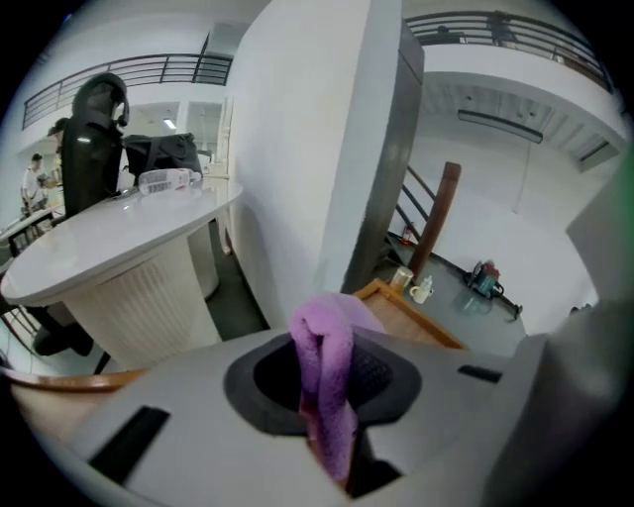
### How much further from the lens than the purple cloth near column 327, row 381 is the point at column 455, row 219? Tell me briefly.
by 71.7 in

### Figure out whether the point at column 305, row 240 or the point at column 223, row 125 is nearer the camera. Tell me briefly.
the point at column 305, row 240

### Find the distance between the point at column 381, row 188 and the camera. Answer in a sentence.
It's about 11.7 in away.

### Tell me the distance between the camera and the point at column 442, row 240. Answer in a sentence.
The depth is 83.6 in.

### Depth reading at the point at column 452, row 227? Tell me briefly.
Estimated at 77.1 in.

### Checking: how far is the point at column 238, row 280 from my camera right now? Tell me briefly.
41.1 in or so.

